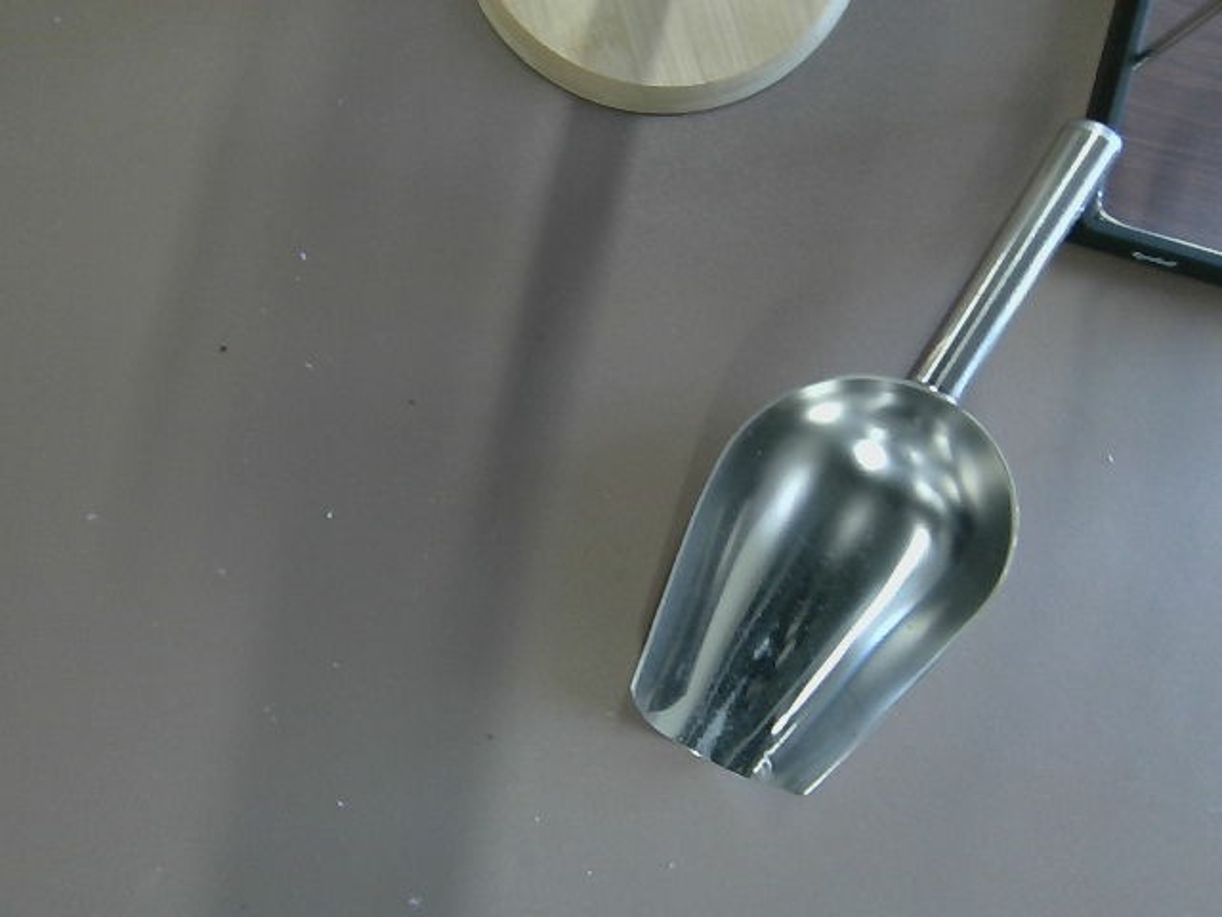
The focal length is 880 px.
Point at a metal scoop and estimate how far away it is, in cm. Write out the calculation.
Position in the image: (850, 535)
Endpoints: (829, 382), (1012, 541)
Apparent size = sqrt((1012 - 829)**2 + (541 - 382)**2) = 242 px
Actual size ~ 7.9 cm
Distance = focal length * actual size / apparent size = 880 * 7.9 / 242 = 28.7 cm
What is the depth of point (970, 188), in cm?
32.8
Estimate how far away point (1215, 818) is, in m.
0.324
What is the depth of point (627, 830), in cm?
31.7
